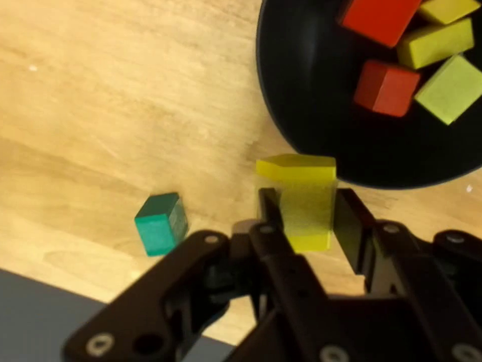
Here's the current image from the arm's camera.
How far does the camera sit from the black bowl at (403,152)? The camera is 9.8 inches from the black bowl at (403,152).
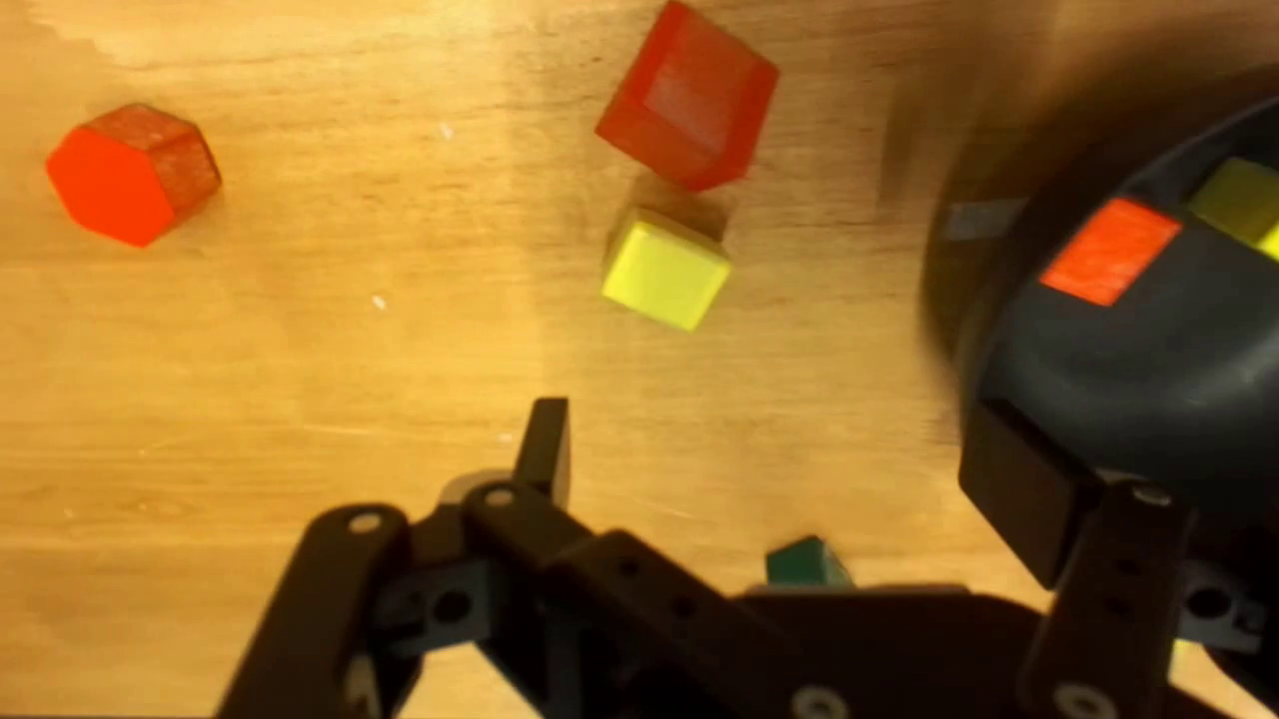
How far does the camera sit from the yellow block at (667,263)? The camera is 9.0 inches from the yellow block at (667,263).
